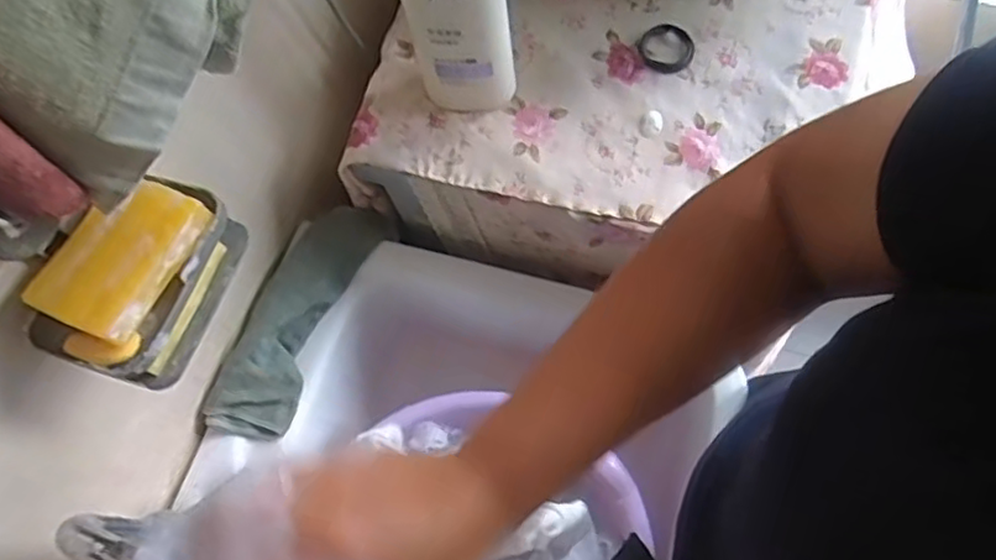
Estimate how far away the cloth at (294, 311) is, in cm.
71.1
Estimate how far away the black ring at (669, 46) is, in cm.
71.0
